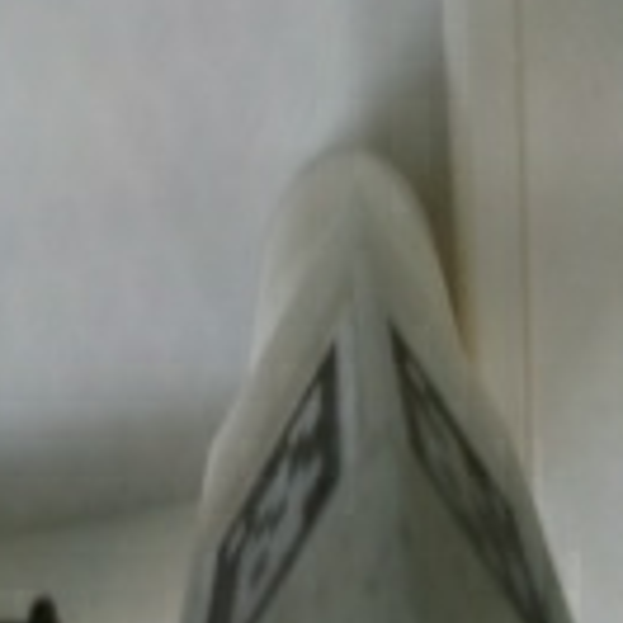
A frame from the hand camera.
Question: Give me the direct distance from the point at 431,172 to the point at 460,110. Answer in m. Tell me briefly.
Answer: Looks like 0.018 m.

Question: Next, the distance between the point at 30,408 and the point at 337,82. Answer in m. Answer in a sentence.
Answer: My estimate is 0.067 m.

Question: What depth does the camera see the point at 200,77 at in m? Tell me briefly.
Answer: Roughly 0.129 m from the viewpoint.

